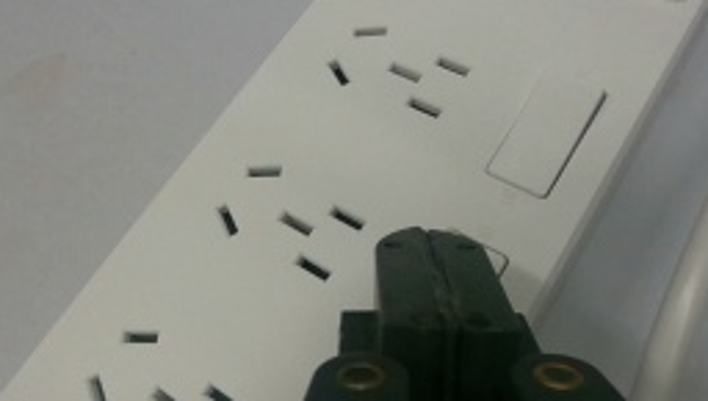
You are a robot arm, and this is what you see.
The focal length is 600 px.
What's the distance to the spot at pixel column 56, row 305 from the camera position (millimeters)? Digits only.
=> 161
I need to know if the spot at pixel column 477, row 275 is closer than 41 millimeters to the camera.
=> No.
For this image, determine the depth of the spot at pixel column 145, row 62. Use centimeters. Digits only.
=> 20
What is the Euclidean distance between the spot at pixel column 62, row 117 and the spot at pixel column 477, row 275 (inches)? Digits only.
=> 6
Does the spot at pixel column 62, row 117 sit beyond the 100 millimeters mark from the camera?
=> Yes.
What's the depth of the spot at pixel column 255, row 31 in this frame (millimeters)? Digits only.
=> 193
